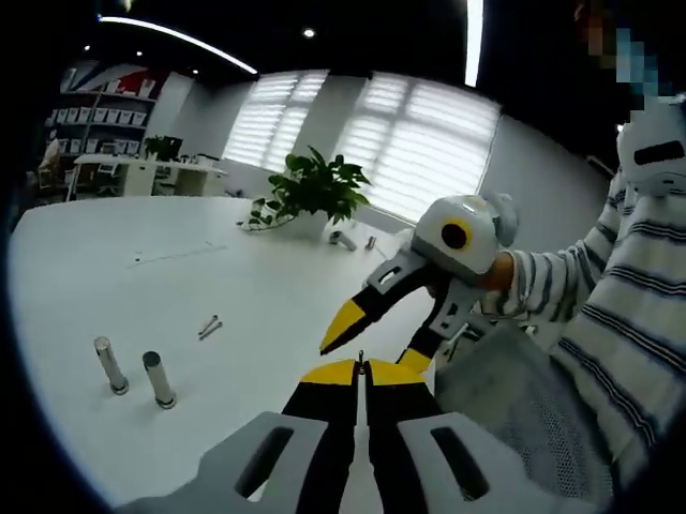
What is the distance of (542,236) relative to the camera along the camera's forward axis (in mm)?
1827

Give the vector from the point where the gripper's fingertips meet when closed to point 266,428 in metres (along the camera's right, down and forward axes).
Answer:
(-0.030, -0.010, -0.066)

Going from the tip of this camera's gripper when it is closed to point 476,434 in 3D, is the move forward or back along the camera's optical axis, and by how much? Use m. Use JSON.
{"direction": "back", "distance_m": 0.071}

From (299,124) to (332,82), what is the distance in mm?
789

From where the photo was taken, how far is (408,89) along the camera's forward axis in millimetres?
2171

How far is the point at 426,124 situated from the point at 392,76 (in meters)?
0.893

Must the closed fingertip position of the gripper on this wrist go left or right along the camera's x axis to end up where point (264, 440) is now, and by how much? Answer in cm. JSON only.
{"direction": "left", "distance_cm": 2.9}

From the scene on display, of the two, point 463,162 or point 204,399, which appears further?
point 463,162

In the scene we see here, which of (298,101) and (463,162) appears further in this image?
(298,101)

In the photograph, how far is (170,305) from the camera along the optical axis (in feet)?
0.854

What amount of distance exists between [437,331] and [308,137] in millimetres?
3104

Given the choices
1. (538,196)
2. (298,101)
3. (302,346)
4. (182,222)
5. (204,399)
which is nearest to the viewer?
(204,399)

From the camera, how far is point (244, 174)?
3.116 metres

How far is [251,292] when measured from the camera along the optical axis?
1.309ft

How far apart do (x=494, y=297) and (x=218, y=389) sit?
0.358 m

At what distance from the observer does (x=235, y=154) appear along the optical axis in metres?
3.206

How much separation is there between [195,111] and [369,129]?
4.216m

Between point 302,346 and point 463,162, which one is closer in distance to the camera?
point 302,346

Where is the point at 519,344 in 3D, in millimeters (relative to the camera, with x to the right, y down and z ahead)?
(242, 124, 262)

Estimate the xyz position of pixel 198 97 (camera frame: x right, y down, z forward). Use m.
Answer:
(-3.559, -3.657, 3.098)

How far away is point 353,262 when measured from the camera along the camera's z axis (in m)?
0.816

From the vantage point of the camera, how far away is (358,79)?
7.646 feet

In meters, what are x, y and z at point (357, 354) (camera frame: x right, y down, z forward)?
(-0.001, 0.152, 0.349)

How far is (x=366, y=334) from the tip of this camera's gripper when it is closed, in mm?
311

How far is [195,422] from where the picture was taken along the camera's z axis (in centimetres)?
13.6

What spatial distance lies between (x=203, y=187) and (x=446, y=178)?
10.140 ft

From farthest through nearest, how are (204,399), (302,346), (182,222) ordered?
(182,222) > (302,346) > (204,399)
